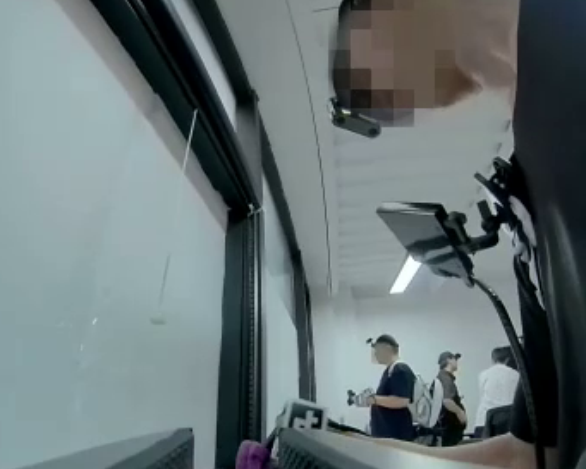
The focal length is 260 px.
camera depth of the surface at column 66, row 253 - 233 mm.
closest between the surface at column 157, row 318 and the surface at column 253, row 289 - The surface at column 157, row 318.
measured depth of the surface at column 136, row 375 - 289 mm.
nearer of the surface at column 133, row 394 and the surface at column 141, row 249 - The surface at column 133, row 394.
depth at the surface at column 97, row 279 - 271 mm.
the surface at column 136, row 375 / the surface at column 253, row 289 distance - 440 mm.
